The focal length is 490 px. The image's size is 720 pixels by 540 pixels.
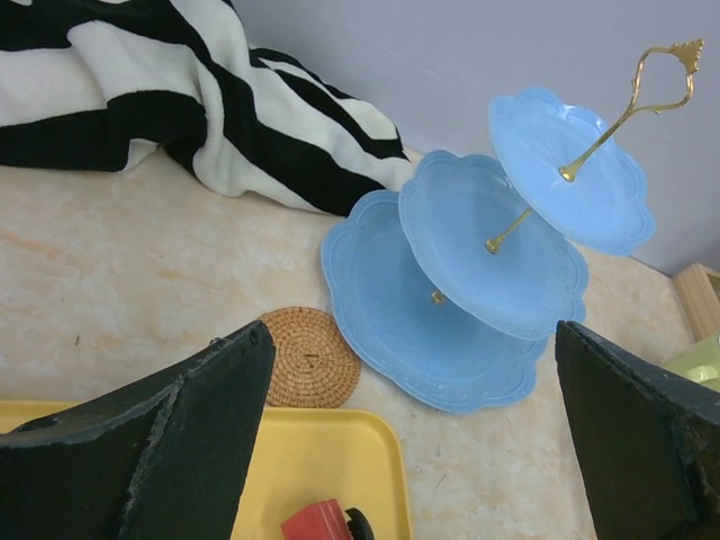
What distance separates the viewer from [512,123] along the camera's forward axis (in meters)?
0.354

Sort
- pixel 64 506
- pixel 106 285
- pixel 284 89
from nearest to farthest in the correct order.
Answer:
1. pixel 64 506
2. pixel 106 285
3. pixel 284 89

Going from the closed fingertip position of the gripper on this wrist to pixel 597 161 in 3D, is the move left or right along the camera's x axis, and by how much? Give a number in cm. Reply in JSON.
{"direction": "right", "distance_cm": 18.1}

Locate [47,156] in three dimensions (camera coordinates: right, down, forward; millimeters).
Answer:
(-244, -89, 408)

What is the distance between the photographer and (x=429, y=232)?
403 mm

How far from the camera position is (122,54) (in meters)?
0.385

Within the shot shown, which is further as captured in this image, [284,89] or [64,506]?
[284,89]

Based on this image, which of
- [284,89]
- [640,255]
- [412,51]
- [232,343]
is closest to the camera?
[232,343]

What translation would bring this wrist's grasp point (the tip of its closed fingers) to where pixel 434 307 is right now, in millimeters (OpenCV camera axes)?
(62, 20, 350)

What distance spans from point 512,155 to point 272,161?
23.7 cm

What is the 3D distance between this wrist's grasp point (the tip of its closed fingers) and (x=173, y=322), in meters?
0.292

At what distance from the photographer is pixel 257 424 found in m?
0.139

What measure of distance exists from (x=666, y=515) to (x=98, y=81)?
43.2 cm

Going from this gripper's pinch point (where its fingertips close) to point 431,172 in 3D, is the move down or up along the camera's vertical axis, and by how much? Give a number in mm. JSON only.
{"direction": "up", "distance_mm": 107}

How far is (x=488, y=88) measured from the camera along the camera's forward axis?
1.981ft

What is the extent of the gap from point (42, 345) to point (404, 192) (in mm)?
279

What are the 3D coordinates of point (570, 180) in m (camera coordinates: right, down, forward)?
(0.162, -0.069, 0.357)

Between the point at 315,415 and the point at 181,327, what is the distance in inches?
4.88

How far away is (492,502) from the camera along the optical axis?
0.408 m

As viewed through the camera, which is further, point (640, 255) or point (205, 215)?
point (640, 255)

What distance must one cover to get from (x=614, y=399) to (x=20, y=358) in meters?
0.367

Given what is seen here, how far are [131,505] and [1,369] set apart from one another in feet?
1.044

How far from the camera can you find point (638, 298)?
675 millimetres

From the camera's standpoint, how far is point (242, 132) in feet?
1.525

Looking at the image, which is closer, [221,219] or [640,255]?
[221,219]

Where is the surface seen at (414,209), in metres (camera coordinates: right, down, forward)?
(0.046, -0.050, 0.404)

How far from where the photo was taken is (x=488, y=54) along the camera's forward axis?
573 mm
